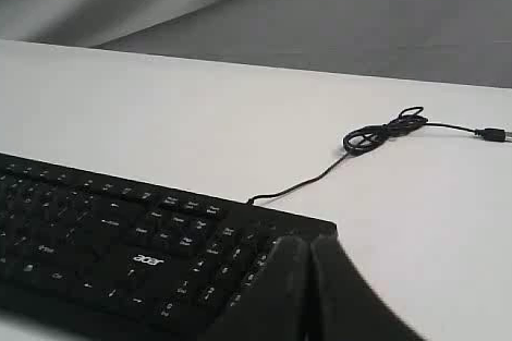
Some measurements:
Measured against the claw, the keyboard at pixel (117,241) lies left.
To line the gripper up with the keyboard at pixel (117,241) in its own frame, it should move 5.2 in to the left and 4.8 in down.
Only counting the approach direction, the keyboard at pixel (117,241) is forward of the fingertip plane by 9.6 in.
